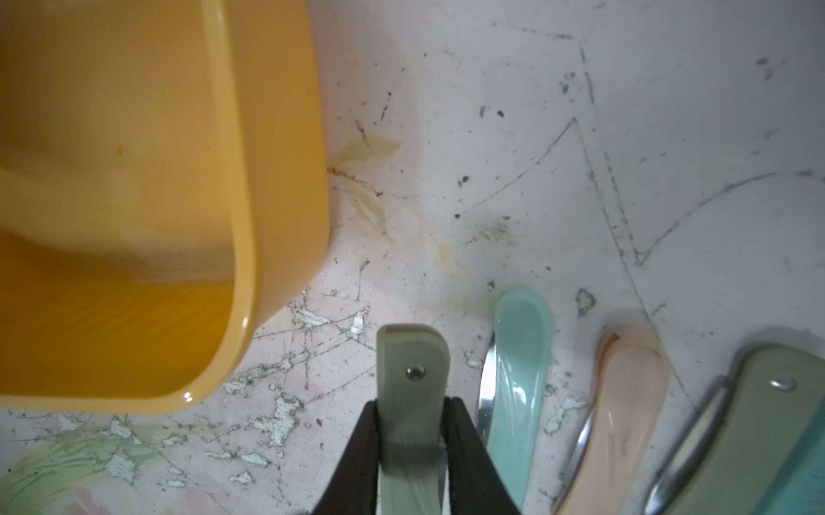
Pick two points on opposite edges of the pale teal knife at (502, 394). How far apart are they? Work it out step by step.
Physical size ~ 2.6 cm
Endpoints: (479, 391), (542, 401)
Size in pixels = sqrt((542 - 479)**2 + (401 - 391)**2) = 64 px
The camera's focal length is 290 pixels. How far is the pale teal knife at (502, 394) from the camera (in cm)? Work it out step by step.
Distance = focal length * physical size / size in pixels = 290 * 2.6 / 64 = 11.8 cm
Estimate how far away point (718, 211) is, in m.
0.10
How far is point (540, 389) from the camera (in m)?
0.12
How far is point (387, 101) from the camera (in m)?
0.12
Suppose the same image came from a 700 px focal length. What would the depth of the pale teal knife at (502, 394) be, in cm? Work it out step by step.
Distance = focal length * physical size / size in pixels = 700 * 2.6 / 64 = 28.4 cm
